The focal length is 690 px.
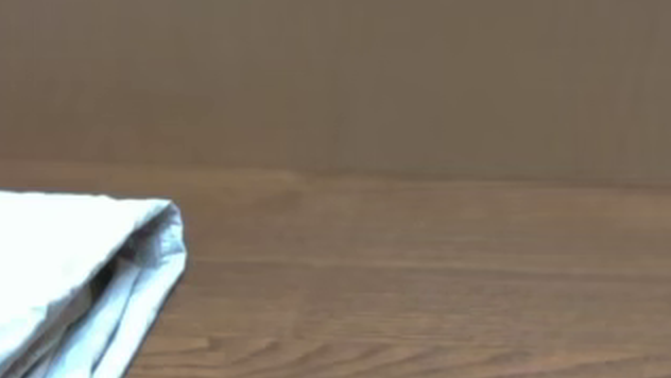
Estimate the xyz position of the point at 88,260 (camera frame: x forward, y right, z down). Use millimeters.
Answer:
(380, -131, 39)

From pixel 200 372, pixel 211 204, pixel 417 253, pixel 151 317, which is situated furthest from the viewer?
pixel 211 204

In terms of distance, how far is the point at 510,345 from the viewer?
0.39m

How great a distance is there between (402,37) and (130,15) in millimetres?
212

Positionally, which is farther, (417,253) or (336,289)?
(417,253)

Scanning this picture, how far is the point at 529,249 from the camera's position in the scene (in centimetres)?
50.0

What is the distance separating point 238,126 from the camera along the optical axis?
0.61 metres

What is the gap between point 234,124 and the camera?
606 mm

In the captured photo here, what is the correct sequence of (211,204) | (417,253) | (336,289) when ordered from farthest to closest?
1. (211,204)
2. (417,253)
3. (336,289)

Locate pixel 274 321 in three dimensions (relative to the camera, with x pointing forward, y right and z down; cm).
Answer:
(41.5, -3.6, 8.0)

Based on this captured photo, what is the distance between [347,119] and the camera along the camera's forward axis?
1.961ft

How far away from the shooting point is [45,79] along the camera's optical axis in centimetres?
59.8

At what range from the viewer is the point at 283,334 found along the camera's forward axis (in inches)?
15.89

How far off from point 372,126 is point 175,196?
0.17 metres

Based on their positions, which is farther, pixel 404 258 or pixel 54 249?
pixel 404 258

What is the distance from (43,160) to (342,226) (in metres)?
0.28

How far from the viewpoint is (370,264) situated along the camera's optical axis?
0.48 meters

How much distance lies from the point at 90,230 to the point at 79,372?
8.7cm

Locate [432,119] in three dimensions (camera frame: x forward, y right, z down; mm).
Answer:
(593, 83, -58)

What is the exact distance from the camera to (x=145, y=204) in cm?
43.7

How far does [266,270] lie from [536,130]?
0.27 meters

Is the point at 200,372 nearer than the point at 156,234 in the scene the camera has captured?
Yes

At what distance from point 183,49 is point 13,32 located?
132 millimetres
